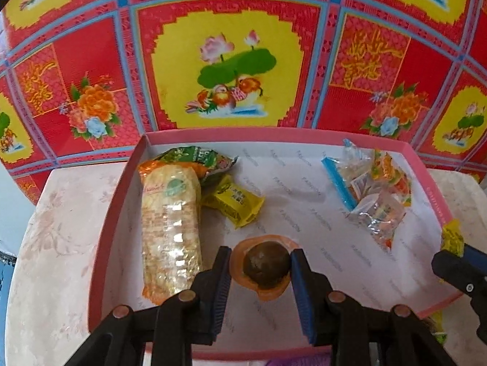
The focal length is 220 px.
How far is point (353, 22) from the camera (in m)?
0.114
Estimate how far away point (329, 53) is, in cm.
13.8
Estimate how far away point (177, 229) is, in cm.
12.5
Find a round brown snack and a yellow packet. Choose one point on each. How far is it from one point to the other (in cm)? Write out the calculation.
Round brown snack: pixel (267, 262), depth ≈ 10.9 cm
Yellow packet: pixel (234, 201), depth ≈ 15.6 cm
Difference in the image plane ≈ 3.6 cm
Depth difference = 15.6 - 10.9 = 4.7 cm
Total distance = √(difference in the image plane² + depth difference²) = √(3.6² + 4.7²) = 5.9 cm
